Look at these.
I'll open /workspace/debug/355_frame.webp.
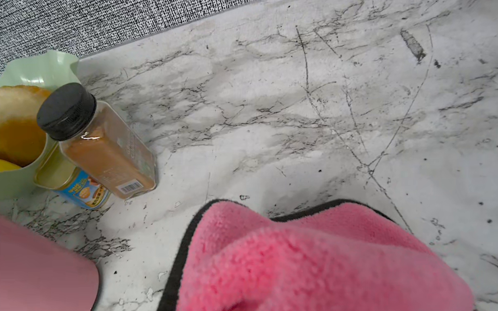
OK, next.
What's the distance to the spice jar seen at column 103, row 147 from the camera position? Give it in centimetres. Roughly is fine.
20 centimeters.
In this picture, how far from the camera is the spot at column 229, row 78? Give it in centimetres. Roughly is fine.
33 centimeters.
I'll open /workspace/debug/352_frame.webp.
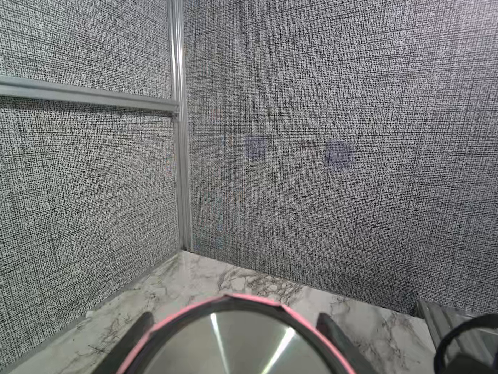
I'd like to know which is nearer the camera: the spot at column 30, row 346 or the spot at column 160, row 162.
The spot at column 30, row 346.
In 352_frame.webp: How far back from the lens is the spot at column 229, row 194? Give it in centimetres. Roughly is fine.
78 centimeters.
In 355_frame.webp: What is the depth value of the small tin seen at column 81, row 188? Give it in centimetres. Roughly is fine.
24 centimeters.
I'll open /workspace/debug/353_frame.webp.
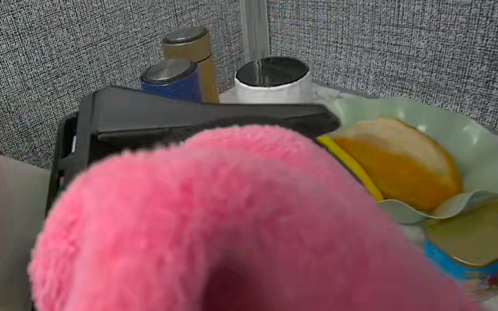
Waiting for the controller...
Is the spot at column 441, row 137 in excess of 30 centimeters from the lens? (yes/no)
Yes.
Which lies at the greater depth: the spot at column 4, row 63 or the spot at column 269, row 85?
The spot at column 4, row 63.
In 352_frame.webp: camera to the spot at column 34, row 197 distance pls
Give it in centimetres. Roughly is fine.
44 centimeters.
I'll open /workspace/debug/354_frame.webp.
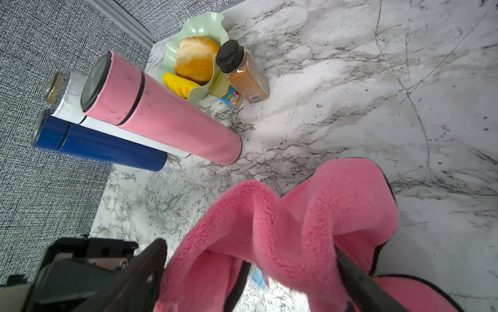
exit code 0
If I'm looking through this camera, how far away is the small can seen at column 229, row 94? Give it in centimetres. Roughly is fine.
33 centimeters.
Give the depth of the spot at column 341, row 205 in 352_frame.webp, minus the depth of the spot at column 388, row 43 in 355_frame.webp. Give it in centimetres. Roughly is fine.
37 centimeters.
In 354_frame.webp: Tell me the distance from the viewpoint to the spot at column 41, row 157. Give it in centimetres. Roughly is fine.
51 centimeters.
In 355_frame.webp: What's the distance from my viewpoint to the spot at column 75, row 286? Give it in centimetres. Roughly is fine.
19 centimeters.
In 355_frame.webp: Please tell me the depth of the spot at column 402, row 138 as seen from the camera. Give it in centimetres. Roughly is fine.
23 centimeters.
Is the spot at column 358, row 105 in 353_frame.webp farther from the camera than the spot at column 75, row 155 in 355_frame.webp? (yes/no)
Yes.
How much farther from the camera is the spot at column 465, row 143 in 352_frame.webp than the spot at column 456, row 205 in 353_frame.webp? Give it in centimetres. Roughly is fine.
9 centimeters.
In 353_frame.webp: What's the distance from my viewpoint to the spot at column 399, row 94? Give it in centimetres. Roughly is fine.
76 centimeters.
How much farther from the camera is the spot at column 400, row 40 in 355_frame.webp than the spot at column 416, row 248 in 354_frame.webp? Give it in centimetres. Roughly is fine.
10 centimeters.
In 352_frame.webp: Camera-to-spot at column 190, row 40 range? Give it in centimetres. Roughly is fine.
73 centimeters.
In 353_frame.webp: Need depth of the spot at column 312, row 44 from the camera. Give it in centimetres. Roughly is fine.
85 centimeters.
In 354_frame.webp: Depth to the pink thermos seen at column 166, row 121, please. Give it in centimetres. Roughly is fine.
21 centimeters.
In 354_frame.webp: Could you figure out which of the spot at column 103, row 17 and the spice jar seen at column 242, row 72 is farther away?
The spot at column 103, row 17.
